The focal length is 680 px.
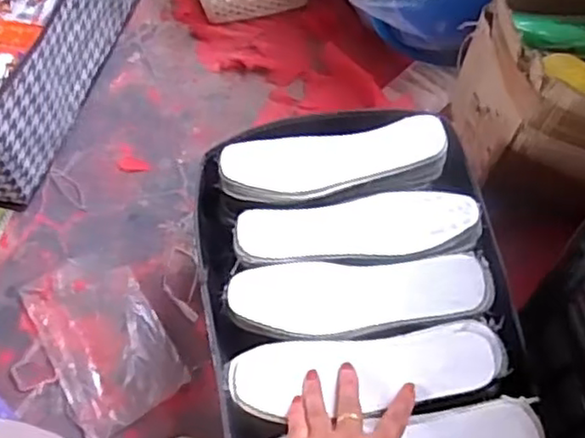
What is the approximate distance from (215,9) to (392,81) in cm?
28.8

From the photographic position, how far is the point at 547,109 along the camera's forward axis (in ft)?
2.139

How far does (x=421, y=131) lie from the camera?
2.297ft

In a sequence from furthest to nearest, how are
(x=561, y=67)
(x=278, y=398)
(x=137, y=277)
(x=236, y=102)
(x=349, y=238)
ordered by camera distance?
(x=236, y=102)
(x=137, y=277)
(x=561, y=67)
(x=349, y=238)
(x=278, y=398)

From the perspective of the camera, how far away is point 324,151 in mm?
703

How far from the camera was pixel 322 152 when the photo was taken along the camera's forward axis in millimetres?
703

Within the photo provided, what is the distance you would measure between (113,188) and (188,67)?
0.230 meters

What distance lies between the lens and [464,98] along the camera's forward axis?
85.3 cm

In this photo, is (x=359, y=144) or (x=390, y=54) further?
(x=390, y=54)

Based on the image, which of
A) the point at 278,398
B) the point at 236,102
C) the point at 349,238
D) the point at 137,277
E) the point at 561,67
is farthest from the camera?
the point at 236,102

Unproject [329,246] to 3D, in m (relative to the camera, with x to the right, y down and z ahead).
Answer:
(0.036, 0.026, 0.656)

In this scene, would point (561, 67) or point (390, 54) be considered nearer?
point (561, 67)

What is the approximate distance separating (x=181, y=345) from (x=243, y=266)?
0.192 meters

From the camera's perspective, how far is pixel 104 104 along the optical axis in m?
0.973

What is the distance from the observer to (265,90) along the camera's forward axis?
97.5 cm

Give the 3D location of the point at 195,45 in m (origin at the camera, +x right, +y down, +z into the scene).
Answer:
(-0.147, -0.265, 1.026)

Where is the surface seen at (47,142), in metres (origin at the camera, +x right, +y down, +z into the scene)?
(-0.318, -0.100, 0.880)

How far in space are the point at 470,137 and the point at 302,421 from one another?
440mm

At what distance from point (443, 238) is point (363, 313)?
10.6 centimetres

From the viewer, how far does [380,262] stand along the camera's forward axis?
649 millimetres

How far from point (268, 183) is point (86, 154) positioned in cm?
35.6

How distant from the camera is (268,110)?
953 mm

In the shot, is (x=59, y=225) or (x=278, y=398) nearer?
(x=278, y=398)
